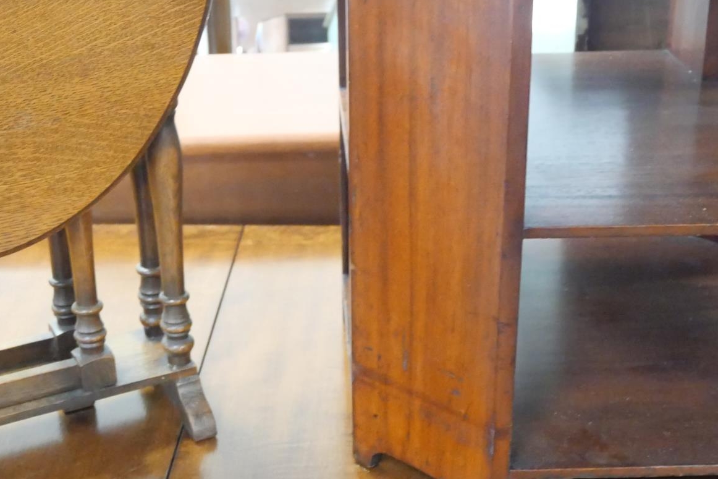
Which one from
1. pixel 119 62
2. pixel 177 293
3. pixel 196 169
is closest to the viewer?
pixel 119 62

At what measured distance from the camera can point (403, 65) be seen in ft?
2.59

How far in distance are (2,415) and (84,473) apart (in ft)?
0.31

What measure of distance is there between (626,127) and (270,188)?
2.37ft

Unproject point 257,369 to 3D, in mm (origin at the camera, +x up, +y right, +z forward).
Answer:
(-143, -113, 1153)

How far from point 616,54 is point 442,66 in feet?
1.82

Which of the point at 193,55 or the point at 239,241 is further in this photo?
the point at 239,241

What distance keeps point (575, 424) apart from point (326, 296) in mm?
460

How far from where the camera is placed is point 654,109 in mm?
1055

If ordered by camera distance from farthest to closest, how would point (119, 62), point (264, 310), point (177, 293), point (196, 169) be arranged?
point (196, 169) > point (264, 310) > point (177, 293) > point (119, 62)

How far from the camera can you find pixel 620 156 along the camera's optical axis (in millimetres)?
917

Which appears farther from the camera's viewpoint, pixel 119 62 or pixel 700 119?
pixel 700 119

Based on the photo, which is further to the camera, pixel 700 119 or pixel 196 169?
pixel 196 169

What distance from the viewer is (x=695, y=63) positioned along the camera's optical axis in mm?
1167

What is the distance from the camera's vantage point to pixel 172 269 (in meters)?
0.97

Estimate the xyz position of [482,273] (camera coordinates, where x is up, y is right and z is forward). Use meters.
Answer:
(-0.03, 0.09, 0.80)

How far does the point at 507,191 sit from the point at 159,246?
14.3 inches

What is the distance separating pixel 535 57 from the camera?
50.7 inches

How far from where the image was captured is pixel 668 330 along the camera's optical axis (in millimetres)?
1056

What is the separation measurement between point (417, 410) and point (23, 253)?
72cm

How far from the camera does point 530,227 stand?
0.78 m

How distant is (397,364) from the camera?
902mm

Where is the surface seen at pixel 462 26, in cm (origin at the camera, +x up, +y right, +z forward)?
(15, 7, 74)
